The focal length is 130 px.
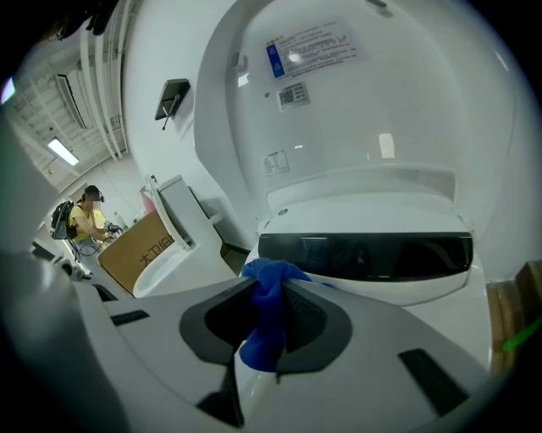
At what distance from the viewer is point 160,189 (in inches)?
17.53

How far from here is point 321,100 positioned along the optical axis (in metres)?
0.135

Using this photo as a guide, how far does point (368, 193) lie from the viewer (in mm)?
158

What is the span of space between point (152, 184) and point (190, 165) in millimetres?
297

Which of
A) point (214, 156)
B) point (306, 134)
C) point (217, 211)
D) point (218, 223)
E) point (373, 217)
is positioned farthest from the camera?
point (218, 223)

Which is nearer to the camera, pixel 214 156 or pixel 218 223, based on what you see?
pixel 214 156

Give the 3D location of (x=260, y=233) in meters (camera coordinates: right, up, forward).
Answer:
(-0.020, -0.035, 0.246)

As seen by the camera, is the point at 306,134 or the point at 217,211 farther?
the point at 217,211

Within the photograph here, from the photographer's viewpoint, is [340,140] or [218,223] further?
[218,223]

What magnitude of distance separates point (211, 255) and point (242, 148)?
605 mm

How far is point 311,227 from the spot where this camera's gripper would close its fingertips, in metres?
0.099

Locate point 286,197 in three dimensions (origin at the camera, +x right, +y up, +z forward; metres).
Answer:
(0.029, 0.033, 0.228)

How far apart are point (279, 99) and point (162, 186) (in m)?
0.562

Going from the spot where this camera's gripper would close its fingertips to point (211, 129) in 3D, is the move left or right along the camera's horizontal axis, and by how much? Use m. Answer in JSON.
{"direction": "left", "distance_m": 0.099}

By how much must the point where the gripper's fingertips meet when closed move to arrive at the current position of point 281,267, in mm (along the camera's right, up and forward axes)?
(16, 10, -5)

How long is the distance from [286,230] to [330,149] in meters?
0.134

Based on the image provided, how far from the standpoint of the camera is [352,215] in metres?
0.154

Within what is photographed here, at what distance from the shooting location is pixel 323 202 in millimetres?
203

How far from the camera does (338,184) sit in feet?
0.574

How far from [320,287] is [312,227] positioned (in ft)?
0.325

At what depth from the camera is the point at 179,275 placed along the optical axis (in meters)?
0.509

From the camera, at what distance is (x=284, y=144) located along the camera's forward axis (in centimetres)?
18.8

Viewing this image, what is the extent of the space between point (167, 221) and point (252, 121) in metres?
0.544

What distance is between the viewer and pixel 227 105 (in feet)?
0.653

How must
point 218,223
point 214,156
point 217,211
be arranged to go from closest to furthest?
point 214,156
point 217,211
point 218,223

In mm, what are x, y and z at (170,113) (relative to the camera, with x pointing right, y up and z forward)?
(-462, 472, 406)

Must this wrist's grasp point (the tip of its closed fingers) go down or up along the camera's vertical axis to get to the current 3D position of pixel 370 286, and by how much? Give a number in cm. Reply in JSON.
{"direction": "down", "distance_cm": 2.4}
